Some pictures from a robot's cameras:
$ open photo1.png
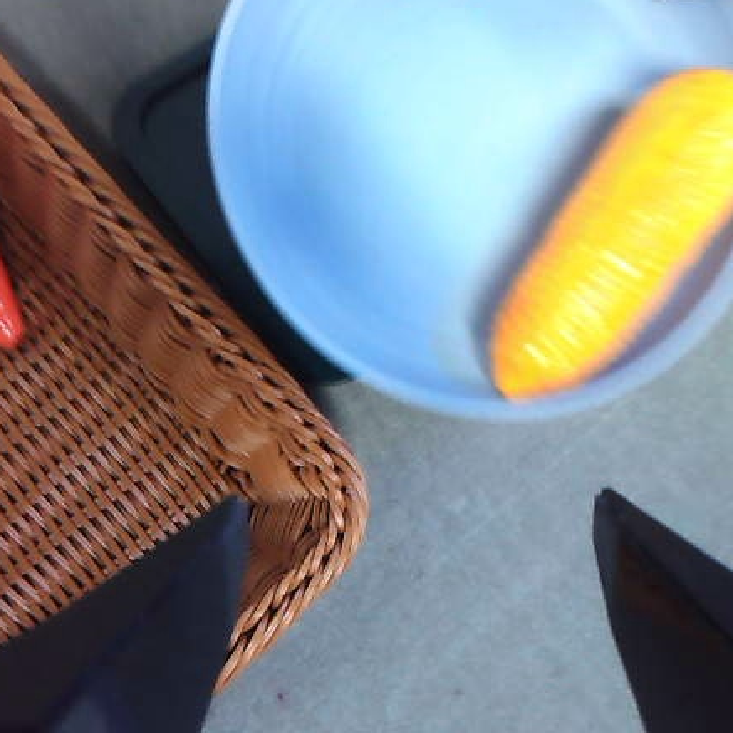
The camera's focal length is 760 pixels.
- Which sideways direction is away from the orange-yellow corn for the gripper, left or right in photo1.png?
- left
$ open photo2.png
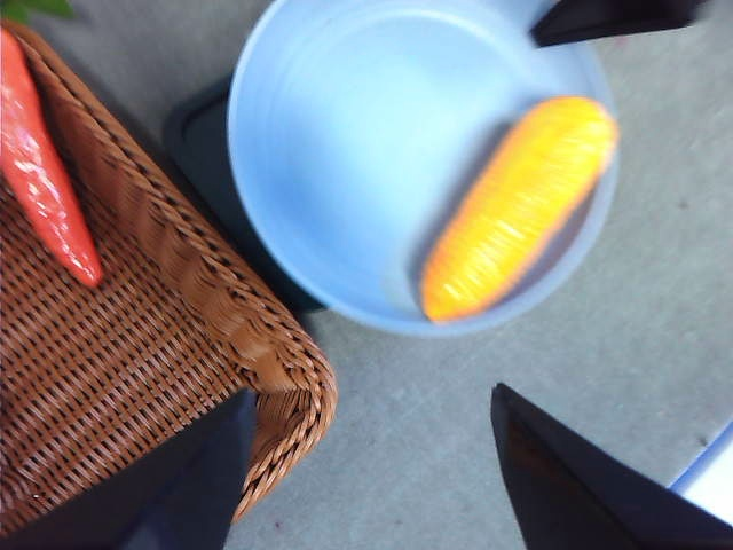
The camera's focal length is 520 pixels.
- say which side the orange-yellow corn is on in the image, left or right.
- right
